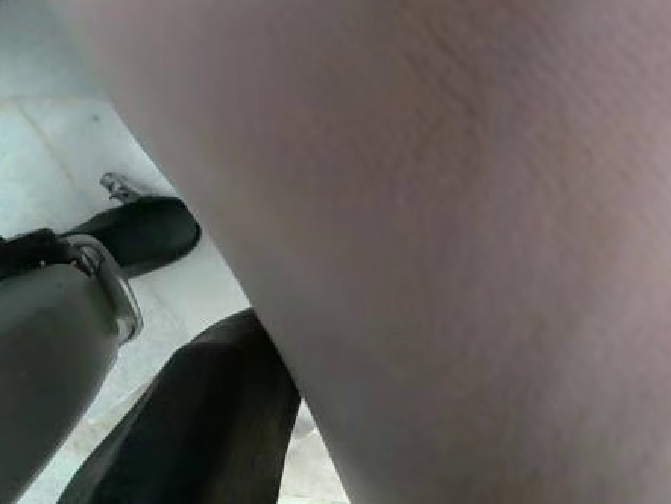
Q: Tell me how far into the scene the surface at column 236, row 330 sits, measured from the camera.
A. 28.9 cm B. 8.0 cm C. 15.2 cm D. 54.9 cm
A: B.
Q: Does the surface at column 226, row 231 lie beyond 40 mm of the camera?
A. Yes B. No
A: A.
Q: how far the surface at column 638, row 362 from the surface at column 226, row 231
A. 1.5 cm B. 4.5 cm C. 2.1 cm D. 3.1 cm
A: B.
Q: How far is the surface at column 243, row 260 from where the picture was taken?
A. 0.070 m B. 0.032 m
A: A.
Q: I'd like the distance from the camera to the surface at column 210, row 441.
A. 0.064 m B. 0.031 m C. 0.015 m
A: A.
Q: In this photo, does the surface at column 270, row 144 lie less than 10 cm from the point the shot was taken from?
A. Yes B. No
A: A.
